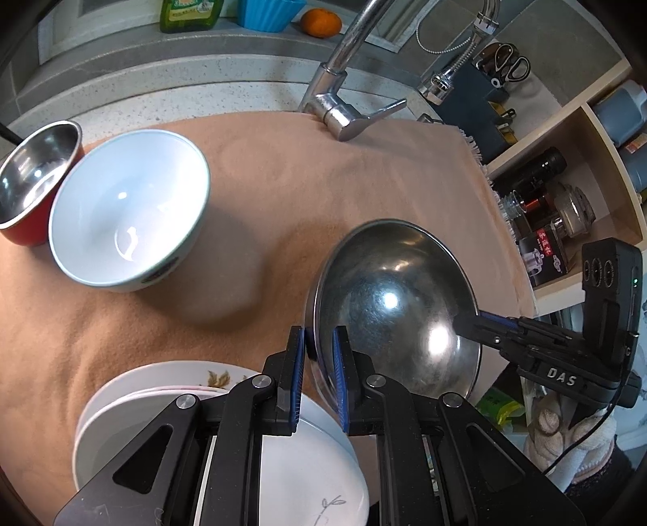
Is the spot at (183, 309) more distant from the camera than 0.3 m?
no
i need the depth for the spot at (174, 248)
about 0.104 m
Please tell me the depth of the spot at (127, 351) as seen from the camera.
about 0.123 m
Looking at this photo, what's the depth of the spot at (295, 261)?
about 0.196 m
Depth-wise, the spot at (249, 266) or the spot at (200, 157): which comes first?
the spot at (200, 157)
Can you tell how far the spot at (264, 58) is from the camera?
about 0.275 m
